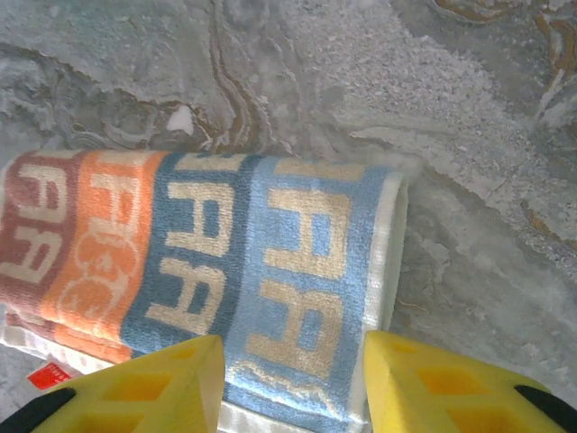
**Would lining up on the red tag @ (50, 373) mean heading right? Reply YES or NO.**
NO

**The red tag @ (50, 373): how far in front of the fingers, along the direction the hand points, in cm?**
~9.3 cm

**What's the image-vertical offset of the red tag @ (50, 373) from the gripper's line in the wrist camera, in cm?**
down 11.7 cm

